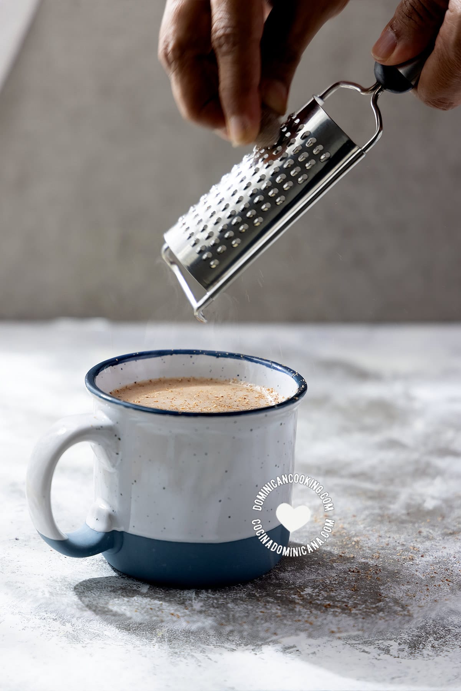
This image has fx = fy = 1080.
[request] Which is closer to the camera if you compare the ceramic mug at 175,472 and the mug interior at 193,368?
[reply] Should be the ceramic mug.
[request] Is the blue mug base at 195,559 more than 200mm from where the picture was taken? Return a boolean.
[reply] True
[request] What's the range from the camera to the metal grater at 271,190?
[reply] The camera is 460mm from the metal grater at 271,190.
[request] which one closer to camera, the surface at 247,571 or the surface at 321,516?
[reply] The surface at 247,571, I think.
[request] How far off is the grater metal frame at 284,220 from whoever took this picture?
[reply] That's 460mm.
